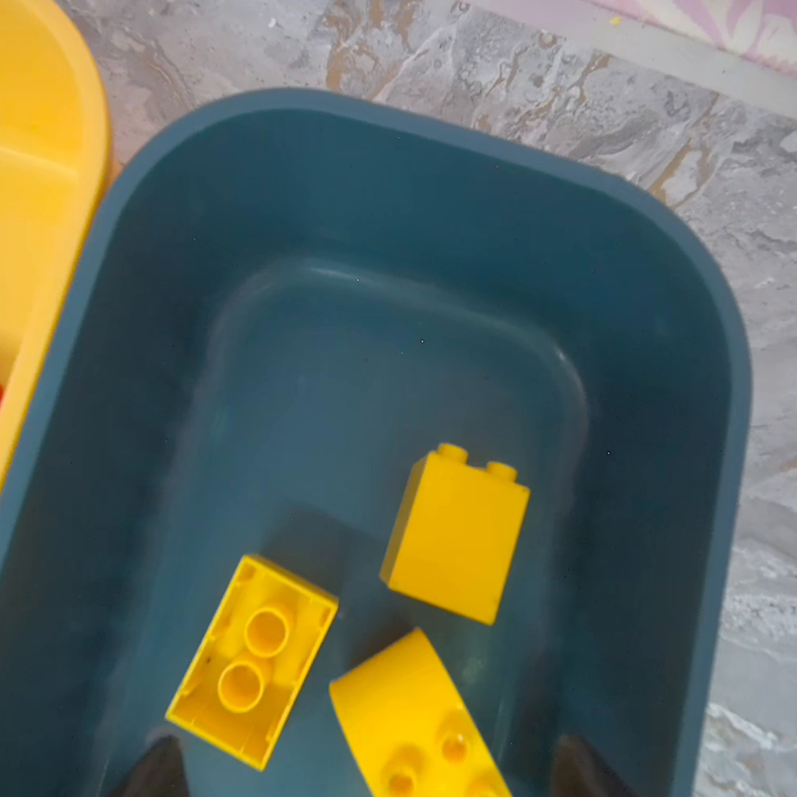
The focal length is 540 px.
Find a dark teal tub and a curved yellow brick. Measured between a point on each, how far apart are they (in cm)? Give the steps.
Dark teal tub: at (342, 162), depth ~ 14.5 cm
Curved yellow brick: at (427, 756), depth ~ 14.0 cm
Offset in the image plane ~ 14.9 cm
Depth offset = 14.5 - 14.0 = 0.5 cm
Distance = sqrt(offset in the image plane**2 + depth offset**2) = sqrt(14.9**2 + 0.5**2) = 14.9 cm
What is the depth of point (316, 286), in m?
0.19
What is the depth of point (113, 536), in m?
0.16
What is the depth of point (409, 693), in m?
0.14
